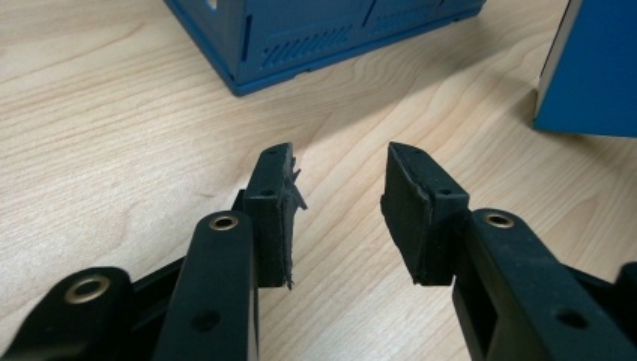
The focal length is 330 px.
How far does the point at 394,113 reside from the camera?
20.1 centimetres

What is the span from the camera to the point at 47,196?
0.12 metres

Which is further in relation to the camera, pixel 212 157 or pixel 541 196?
pixel 541 196

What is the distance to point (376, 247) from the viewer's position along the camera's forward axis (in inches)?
6.11

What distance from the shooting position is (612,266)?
0.642ft

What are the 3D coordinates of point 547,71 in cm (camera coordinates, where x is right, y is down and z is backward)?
(16.0, -7.7, -22.6)

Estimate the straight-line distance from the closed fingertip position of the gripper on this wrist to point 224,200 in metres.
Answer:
0.06

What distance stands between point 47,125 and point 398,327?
17.2cm

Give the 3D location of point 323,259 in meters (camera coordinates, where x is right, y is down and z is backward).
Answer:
(0.002, 0.035, -0.145)

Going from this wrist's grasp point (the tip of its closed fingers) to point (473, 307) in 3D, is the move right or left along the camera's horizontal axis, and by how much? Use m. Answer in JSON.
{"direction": "right", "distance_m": 0.030}

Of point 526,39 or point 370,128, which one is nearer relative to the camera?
point 370,128

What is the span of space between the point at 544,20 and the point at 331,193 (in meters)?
0.33

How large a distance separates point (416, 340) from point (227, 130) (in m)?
0.13

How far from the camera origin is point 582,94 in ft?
0.69

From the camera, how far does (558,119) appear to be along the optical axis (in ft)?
0.75

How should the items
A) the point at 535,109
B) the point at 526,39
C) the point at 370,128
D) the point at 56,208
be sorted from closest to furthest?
the point at 56,208 < the point at 370,128 < the point at 535,109 < the point at 526,39

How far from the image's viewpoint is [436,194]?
0.08 meters

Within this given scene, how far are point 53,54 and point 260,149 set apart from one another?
0.10m

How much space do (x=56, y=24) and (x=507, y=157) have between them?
0.27 metres

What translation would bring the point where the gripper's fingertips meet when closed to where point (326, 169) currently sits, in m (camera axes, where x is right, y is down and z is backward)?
(-0.001, -0.001, -0.060)

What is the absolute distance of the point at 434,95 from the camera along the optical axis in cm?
22.0

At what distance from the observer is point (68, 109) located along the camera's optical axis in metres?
0.14

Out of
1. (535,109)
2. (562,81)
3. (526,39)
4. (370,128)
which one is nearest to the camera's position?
(370,128)

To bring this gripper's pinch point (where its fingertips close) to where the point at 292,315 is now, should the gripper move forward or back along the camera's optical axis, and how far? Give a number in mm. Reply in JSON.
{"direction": "forward", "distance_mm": 23}

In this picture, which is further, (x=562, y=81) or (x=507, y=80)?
(x=507, y=80)

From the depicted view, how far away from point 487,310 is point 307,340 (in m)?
0.08

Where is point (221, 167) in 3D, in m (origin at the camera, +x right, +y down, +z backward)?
(-0.045, -0.006, -0.151)
